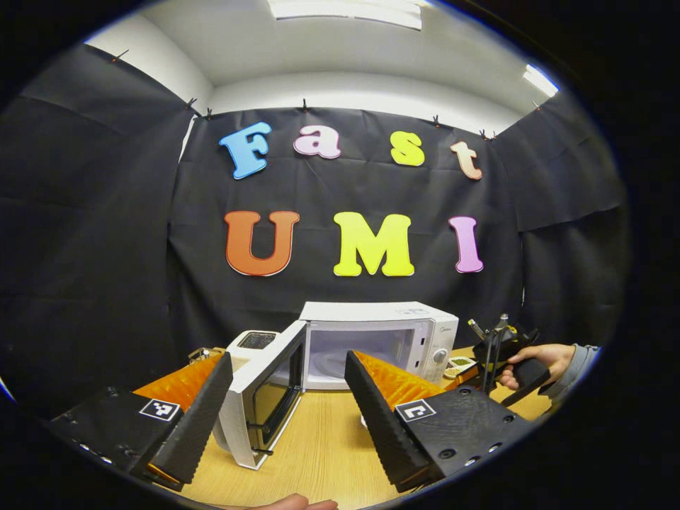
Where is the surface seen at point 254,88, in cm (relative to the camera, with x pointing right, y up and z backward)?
(-45.3, 118.8, -97.2)

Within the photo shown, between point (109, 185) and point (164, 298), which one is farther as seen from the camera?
point (164, 298)

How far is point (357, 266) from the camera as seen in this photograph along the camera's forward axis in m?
0.890

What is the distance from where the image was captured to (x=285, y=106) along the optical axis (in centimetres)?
97.6

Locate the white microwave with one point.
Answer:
(377, 340)

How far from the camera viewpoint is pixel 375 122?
1.009 metres

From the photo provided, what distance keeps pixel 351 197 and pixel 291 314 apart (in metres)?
0.593

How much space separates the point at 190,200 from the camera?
785mm

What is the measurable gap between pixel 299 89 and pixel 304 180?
30.51 inches

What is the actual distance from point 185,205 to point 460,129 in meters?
1.592

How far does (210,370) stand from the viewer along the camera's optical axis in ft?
0.336

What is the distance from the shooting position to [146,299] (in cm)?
59.6

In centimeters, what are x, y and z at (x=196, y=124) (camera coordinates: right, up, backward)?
(-71.0, 80.8, -83.0)

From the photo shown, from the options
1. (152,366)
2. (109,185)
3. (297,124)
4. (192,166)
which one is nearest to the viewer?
(109,185)

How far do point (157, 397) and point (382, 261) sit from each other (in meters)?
0.883

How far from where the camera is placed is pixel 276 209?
0.883 m

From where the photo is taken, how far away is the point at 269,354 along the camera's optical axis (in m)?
0.286

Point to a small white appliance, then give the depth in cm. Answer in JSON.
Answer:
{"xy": [255, 341], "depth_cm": 48.6}
